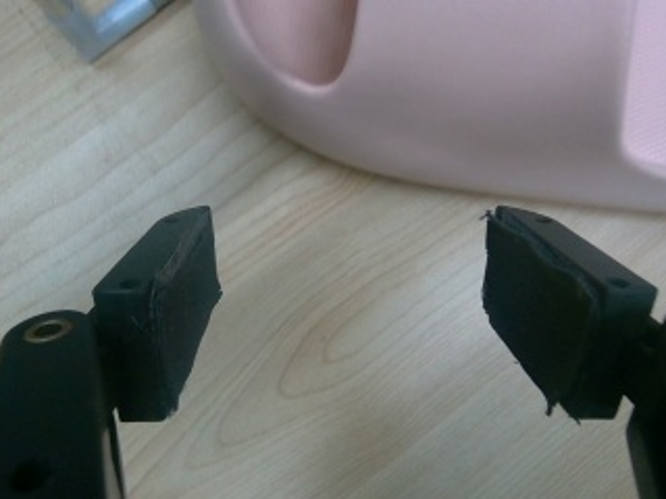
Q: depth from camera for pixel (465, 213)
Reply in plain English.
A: Relative to the camera, pixel (465, 213) sits at a depth of 18.6cm.
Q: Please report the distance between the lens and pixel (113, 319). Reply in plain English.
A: Seen from the camera, pixel (113, 319) lies at a depth of 7.2cm.
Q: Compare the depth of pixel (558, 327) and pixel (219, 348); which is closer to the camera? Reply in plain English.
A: Weighing pixel (558, 327) against pixel (219, 348) for camera distance, the nearer is pixel (558, 327).
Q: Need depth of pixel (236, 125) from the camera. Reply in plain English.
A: In this image, the depth of pixel (236, 125) is roughly 18.4cm.
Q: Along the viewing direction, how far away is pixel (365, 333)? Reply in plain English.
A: The range from the camera to pixel (365, 333) is 17.9cm.
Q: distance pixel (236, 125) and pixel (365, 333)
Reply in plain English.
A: The 3D distance between pixel (236, 125) and pixel (365, 333) comes to 9.9cm.
